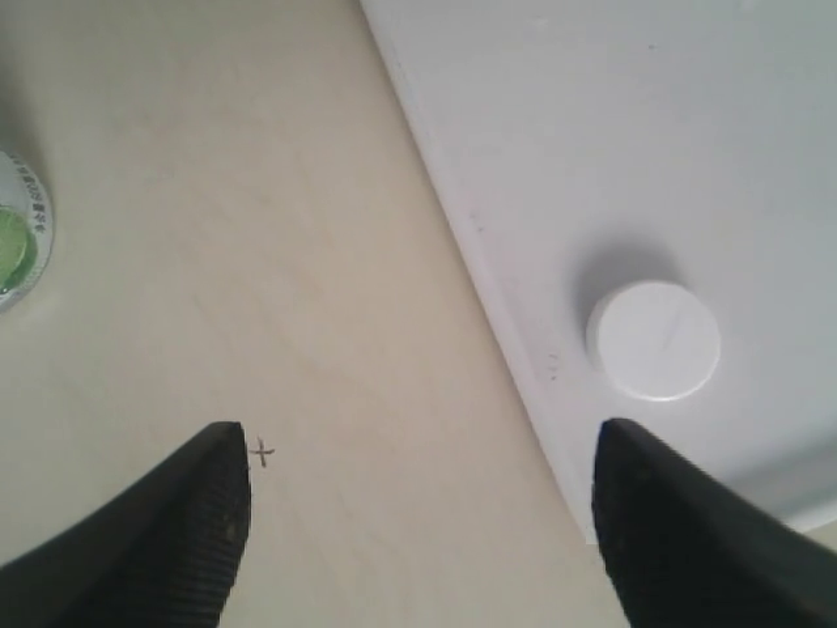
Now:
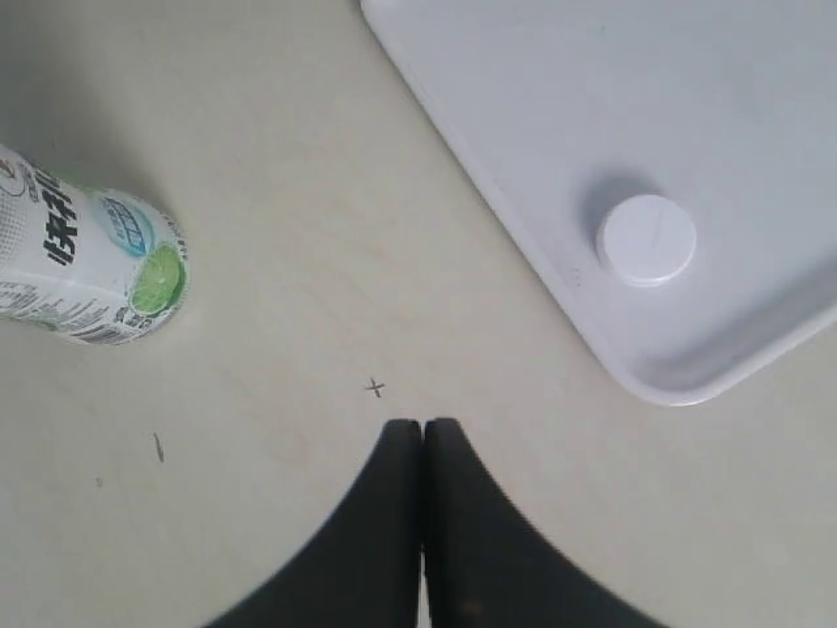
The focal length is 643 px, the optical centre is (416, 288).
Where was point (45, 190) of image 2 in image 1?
out of view
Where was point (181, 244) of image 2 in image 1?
[37, 209]
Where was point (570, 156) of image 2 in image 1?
[578, 205]
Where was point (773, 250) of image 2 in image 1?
[812, 389]
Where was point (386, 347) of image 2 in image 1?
[285, 403]
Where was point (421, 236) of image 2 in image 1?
[363, 266]
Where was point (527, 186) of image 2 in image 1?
[514, 232]
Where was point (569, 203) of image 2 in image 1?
[563, 267]
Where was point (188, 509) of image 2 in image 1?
out of view
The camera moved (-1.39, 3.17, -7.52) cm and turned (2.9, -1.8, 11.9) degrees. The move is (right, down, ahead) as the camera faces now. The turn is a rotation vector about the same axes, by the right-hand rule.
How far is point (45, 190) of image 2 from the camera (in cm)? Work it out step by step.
Match in image 1: out of view, so can't triangulate
Estimated depth ≈ 21.8 cm
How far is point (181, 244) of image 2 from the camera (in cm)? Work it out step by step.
Match in image 1: (37, 209)
Lens distortion: small
Without the rotation = (37, 209) rotated by (-2.9, 1.8, -11.9) degrees = (60, 319)
Shift in x = 60 − 181 = -121 px
Pixels from centre = 60 − 416 = -356 px
Depth = (focal length × move right − pixels from centre × move ahead) ÷ shift = (643 × (-1.39) − (-356) × (-7.52)) ÷ (-121) = (-893.77 − 2677.12) ÷ (-121) = -3570.89 ÷ (-121) = 29.5 cm
